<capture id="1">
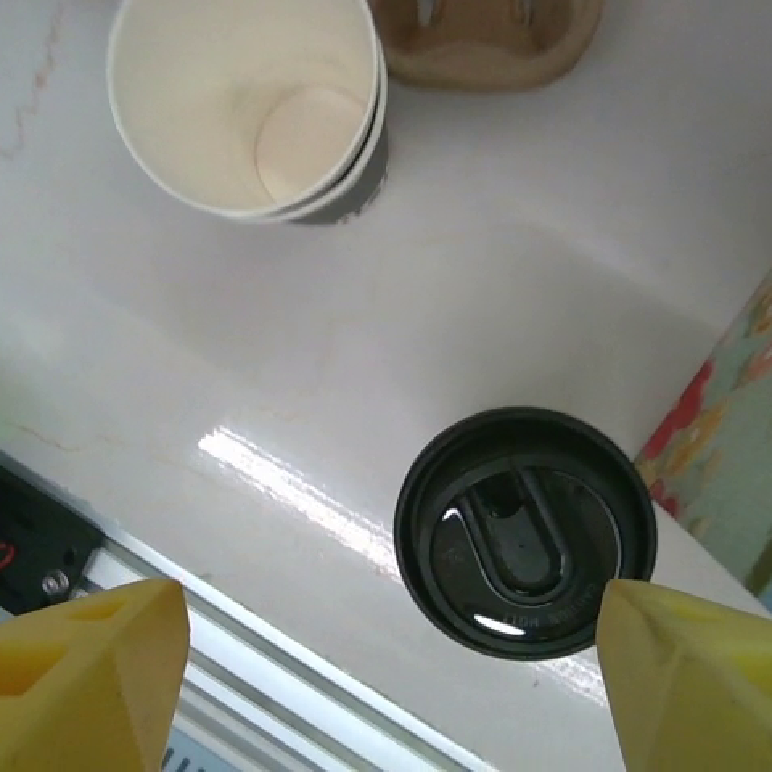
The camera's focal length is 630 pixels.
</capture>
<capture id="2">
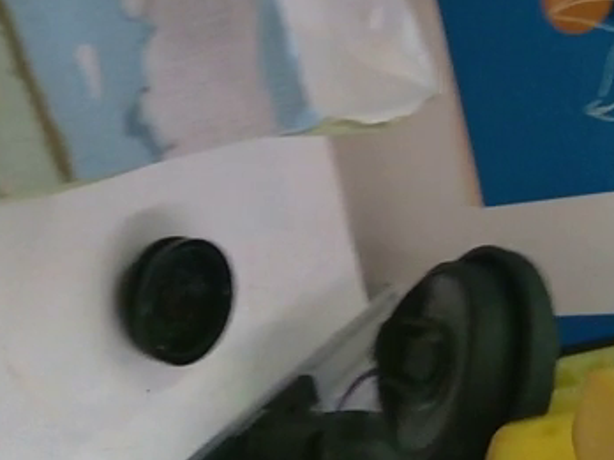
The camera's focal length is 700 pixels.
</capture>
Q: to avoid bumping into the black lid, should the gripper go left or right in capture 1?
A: left
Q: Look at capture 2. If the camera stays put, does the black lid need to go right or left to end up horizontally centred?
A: right
